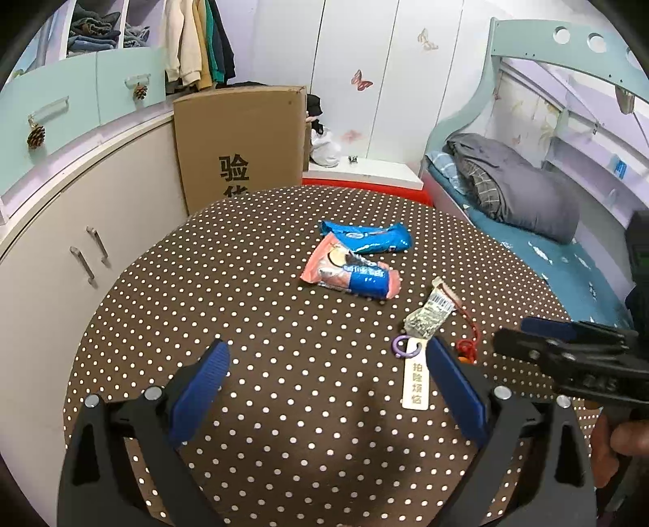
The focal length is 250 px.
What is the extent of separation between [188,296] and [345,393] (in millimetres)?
153

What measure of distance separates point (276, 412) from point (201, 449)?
5.8 centimetres

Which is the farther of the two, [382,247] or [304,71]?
[304,71]

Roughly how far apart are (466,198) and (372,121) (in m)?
0.705

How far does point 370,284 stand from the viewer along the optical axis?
20.7 cm

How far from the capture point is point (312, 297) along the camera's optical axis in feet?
0.694

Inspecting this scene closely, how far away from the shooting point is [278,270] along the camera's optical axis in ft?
0.754

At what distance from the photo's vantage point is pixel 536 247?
91.2cm

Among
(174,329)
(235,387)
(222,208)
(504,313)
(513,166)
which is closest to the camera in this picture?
(235,387)

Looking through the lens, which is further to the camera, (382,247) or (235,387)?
(382,247)

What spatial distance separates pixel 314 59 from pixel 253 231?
1.330 metres

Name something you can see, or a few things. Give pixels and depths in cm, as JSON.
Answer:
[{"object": "brown polka-dot table", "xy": [243, 308], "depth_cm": 19.5}, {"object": "cardboard box", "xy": [239, 142], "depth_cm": 69.7}, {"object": "blue wrapper", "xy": [365, 236], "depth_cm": 26.9}, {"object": "crumpled white barcode wrapper", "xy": [430, 314], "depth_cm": 19.8}, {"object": "pink-and-blue wrapper", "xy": [351, 272], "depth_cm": 21.0}, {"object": "grey blanket", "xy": [519, 182], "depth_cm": 90.2}]

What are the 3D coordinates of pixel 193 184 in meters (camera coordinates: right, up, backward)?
(-0.490, 0.320, -0.787)

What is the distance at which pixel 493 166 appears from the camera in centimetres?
96.8

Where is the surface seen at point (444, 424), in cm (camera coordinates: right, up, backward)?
(8.3, -10.8, -13.8)

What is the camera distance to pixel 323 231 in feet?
0.886

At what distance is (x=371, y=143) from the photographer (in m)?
1.377

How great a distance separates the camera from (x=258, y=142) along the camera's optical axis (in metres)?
0.706
